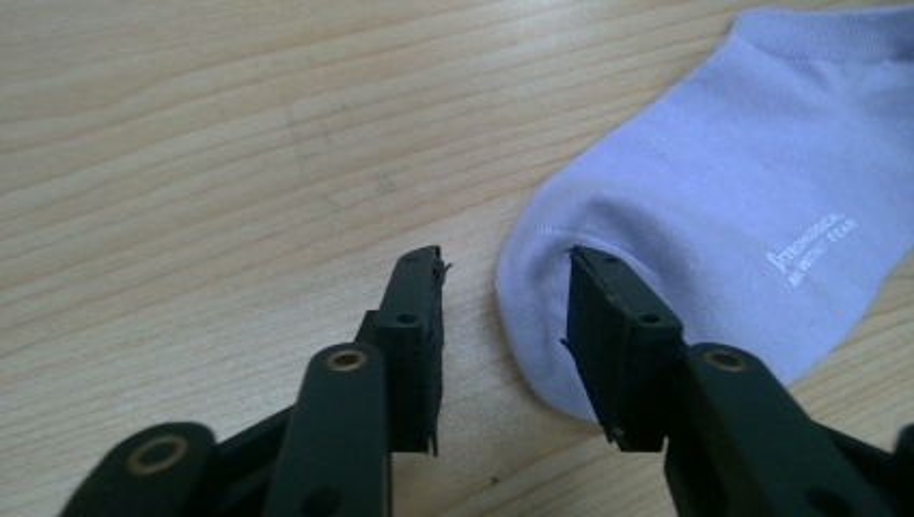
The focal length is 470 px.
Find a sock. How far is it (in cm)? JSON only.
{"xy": [744, 190], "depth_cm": 13.8}
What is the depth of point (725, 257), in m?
0.106
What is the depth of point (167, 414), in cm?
10.6
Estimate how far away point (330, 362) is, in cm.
6.8
